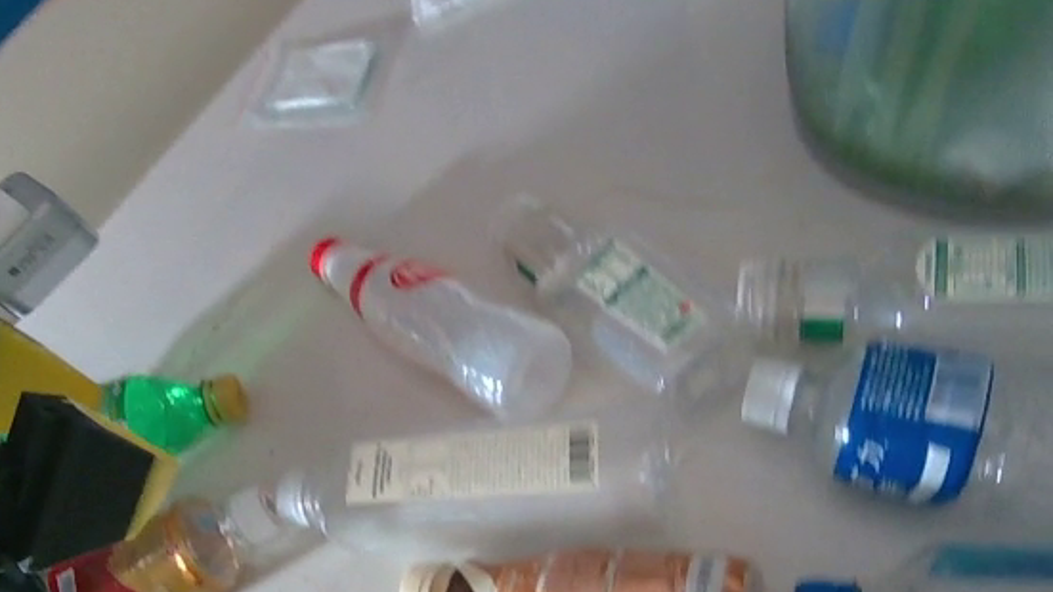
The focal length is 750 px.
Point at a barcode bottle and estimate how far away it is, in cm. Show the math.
Pixel: (910, 422)
Edge pixels: (892, 497), (909, 347)
Span in pixels = sqrt((909 - 892)^2 + (497 - 347)^2) = 151 px
Real span: about 6.2 cm
Distance from the camera = focal length * real span / span in pixels = 750 * 6.2 / 151 = 30.8 cm
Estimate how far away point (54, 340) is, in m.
0.608
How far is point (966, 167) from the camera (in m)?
0.349
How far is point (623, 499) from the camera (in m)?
0.329
